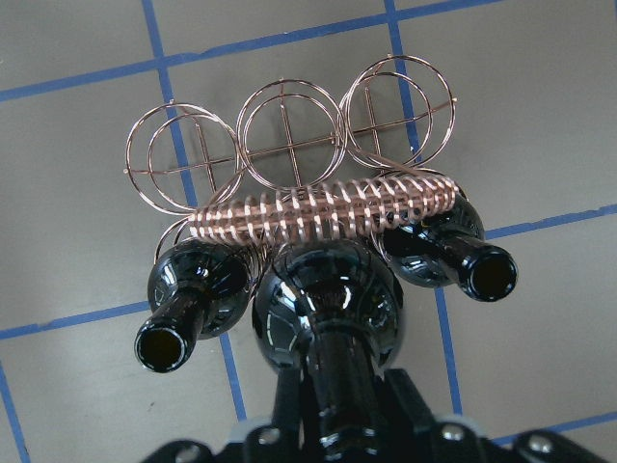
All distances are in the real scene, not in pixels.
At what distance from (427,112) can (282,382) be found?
0.379 m

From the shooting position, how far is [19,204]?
0.455 metres

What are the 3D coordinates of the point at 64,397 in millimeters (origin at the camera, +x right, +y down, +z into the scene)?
(-272, 184, 482)

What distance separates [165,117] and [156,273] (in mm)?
205

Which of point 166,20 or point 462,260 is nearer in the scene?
point 462,260

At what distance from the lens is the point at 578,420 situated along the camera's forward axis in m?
0.509

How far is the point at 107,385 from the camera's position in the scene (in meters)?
0.482

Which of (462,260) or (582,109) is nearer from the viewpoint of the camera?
(462,260)

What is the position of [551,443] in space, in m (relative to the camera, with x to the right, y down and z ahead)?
(0.056, 0.051, 0.105)

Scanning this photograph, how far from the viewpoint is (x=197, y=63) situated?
17.52 inches

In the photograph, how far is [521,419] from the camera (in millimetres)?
505

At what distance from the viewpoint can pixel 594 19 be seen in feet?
1.495

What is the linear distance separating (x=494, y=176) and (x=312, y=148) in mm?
194

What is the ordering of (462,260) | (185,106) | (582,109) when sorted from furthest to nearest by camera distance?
(582,109), (185,106), (462,260)

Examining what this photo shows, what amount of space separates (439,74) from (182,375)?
1.336 feet

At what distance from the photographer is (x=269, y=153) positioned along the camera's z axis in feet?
1.503

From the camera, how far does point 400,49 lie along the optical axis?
1.483 feet
